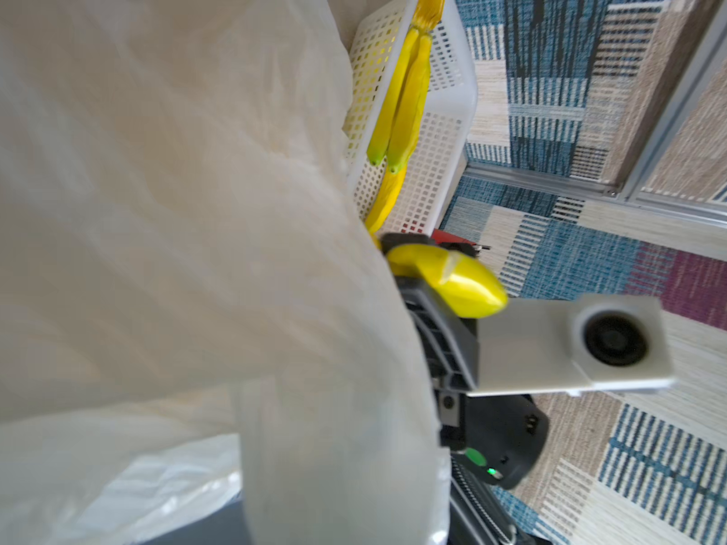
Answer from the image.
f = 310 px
Which is at less depth: the point at [535, 115] or the point at [331, 440]? The point at [331, 440].
Distance between the point at [331, 440] and the point at [596, 209] please Around 94.7 cm.
Please determine whether the point at [596, 209] is closer to the camera than the point at [580, 374]. No.
Assess if the point at [560, 183] is at a larger distance from the camera than the point at [654, 423]. Yes.
So how far is the point at [560, 183] from the point at [444, 224]? Around 32.4 cm.
